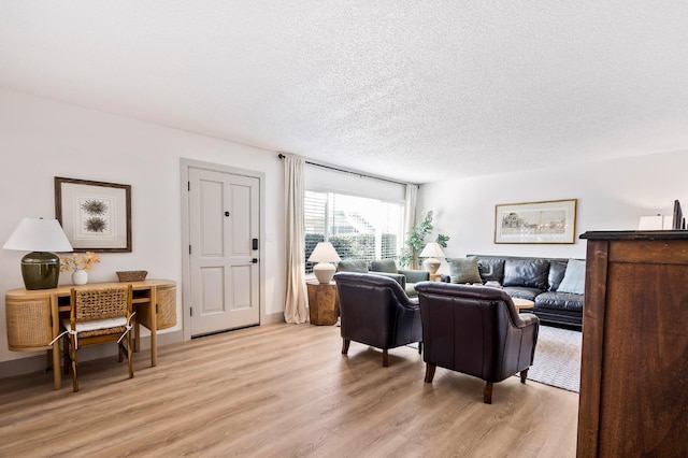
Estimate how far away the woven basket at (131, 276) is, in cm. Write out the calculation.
Edge pixels: (116, 276), (147, 275)
True span ≈ 32.7 cm
Span in pixels = √((147 - 116)² + (276 - 275)²) = 31 px
Focal length ≈ 340 px
Distance = focal length × true span / span in pixels = 340 × 32.7 / 31 = 358.6 cm
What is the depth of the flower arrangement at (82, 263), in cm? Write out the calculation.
Edge pixels: (60, 263), (100, 260)
True span ≈ 39.3 cm
Span in pixels = √((100 - 60)² + (263 - 260)²) = 40 px
Distance = focal length × true span / span in pixels = 340 × 39.3 / 40 = 334.0 cm
